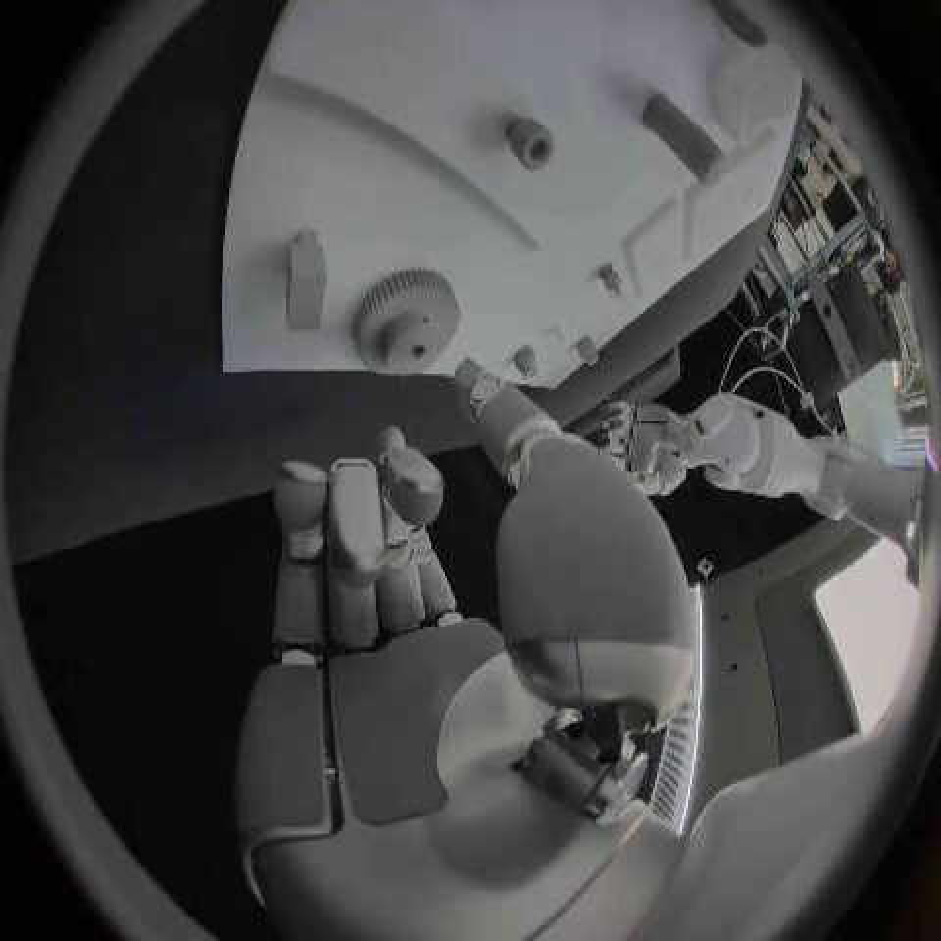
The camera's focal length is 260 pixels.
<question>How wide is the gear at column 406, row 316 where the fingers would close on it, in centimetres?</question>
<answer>That'd be about 5.8 cm.</answer>
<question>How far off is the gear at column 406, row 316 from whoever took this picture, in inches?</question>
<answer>Its depth is about 4.9 in.</answer>
